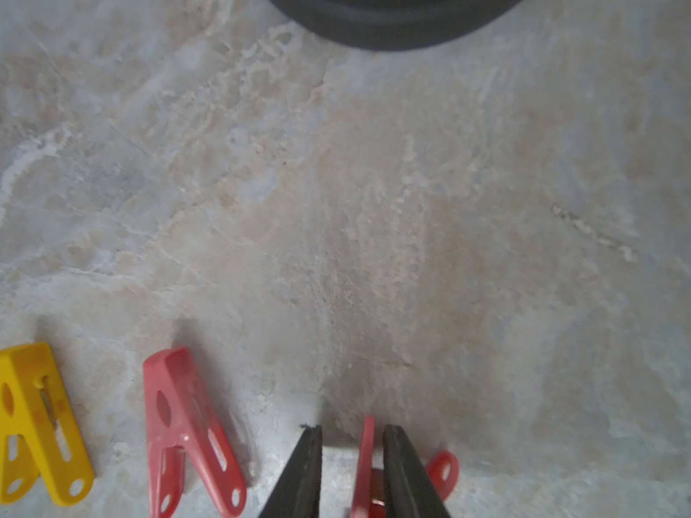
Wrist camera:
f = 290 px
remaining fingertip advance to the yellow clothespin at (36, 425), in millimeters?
6 mm
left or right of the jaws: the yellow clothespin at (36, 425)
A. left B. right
A
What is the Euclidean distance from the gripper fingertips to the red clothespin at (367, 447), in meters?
0.005 m
